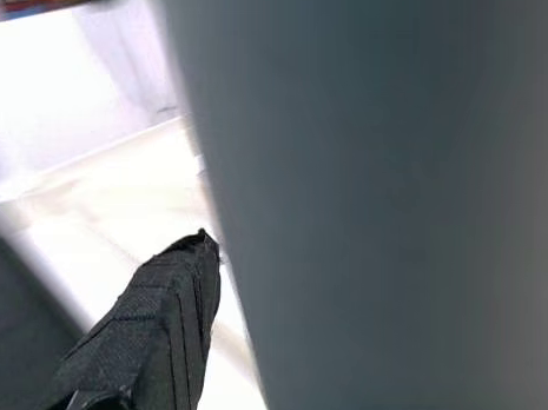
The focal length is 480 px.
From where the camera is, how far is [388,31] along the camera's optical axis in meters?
0.04

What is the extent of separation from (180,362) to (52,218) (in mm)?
351

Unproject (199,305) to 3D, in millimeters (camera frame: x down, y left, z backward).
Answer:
(18, 13, -87)

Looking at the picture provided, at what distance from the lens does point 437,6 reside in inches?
1.46

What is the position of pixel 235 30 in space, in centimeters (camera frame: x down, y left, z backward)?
(-1.5, 0.3, -4.2)

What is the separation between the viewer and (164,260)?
88 mm

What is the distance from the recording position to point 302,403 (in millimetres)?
61

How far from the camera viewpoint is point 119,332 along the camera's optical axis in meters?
0.07

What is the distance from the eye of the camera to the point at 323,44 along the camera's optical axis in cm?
3.9

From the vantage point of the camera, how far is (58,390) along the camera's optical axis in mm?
61

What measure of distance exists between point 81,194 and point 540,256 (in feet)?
1.35

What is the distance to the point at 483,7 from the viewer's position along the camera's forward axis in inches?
1.48

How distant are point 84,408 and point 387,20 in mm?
54

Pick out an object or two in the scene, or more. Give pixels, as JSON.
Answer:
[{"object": "pale tube", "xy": [417, 206]}]
